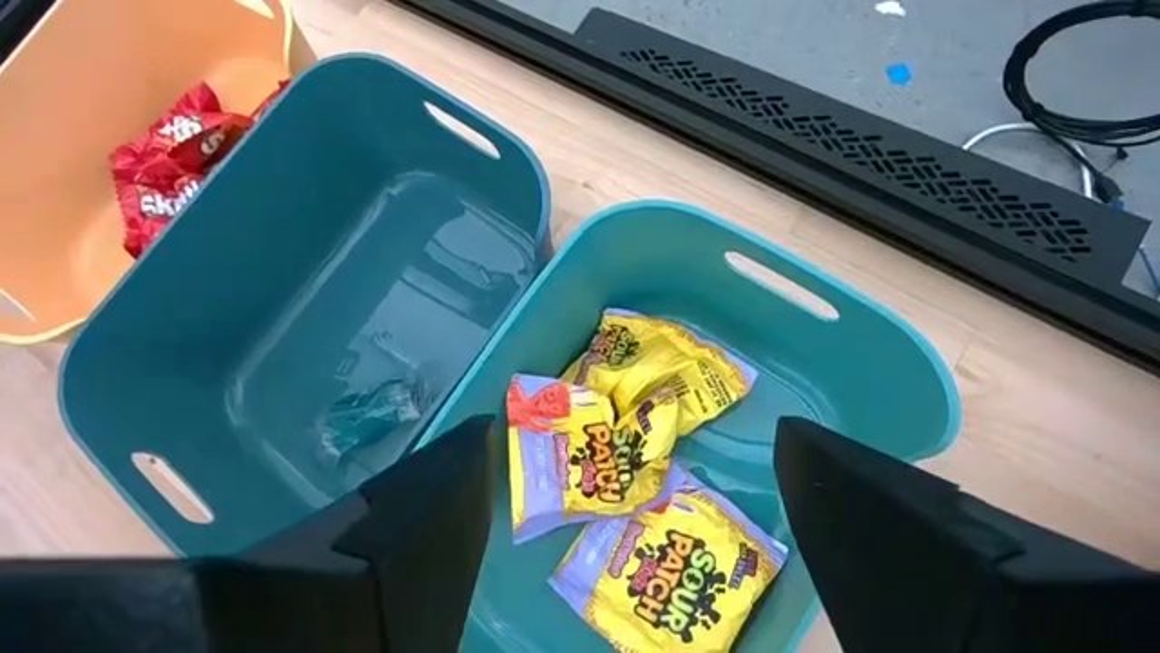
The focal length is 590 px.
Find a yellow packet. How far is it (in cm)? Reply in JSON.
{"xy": [646, 354], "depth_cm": 24.7}
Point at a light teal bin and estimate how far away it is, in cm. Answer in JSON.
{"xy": [856, 372], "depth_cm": 22.2}
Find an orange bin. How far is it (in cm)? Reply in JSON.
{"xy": [111, 57], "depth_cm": 33.0}
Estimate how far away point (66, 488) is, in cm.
31.9
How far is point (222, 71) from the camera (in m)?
0.372
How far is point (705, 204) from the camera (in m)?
0.297
